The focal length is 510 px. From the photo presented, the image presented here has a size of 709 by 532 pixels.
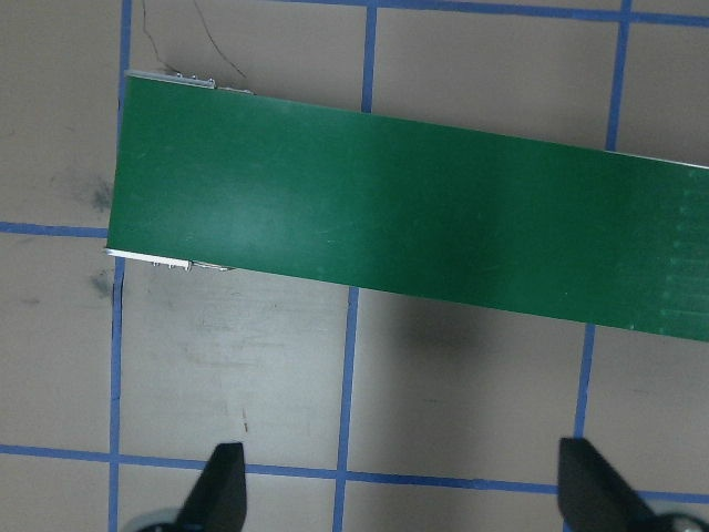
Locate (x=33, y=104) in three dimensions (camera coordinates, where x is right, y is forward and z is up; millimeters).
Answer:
(-328, 514, 162)

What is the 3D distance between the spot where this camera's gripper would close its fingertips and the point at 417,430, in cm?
39.4

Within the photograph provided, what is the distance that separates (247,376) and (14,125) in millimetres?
346

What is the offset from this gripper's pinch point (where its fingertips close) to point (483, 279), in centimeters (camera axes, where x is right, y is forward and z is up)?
(9.8, 29.3, 4.5)

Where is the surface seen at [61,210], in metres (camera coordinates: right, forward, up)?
(-0.304, 0.522, 0.056)

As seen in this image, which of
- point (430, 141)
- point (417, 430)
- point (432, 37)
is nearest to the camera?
point (430, 141)

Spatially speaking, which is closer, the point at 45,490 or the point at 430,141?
the point at 430,141

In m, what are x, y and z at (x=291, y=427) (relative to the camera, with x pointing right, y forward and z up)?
(-0.071, 0.536, -0.170)

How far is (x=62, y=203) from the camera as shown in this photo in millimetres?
521

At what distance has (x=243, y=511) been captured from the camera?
144 millimetres

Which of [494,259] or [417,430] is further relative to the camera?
[417,430]

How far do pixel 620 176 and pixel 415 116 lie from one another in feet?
0.641

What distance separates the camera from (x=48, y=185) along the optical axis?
0.520 m

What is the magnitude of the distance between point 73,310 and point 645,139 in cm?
60.5

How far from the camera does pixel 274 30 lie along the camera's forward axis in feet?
1.655

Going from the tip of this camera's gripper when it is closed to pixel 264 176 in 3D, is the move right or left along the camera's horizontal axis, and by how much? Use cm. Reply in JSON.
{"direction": "left", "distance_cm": 9.5}

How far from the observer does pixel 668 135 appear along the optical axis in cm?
50.6

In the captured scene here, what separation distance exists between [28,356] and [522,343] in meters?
0.514

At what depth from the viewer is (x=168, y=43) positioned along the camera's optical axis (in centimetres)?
50.7

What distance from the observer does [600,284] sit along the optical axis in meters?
0.451

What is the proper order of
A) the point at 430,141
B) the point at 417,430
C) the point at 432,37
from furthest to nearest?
1. the point at 417,430
2. the point at 432,37
3. the point at 430,141

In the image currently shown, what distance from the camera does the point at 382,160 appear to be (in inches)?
17.61

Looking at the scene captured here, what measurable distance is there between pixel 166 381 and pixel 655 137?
55.4 centimetres

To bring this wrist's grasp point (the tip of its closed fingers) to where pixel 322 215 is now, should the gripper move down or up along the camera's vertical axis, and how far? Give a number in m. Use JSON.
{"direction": "up", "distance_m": 0.102}

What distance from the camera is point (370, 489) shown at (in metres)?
0.540

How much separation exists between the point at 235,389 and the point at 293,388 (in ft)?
0.198

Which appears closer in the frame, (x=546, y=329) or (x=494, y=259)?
(x=494, y=259)
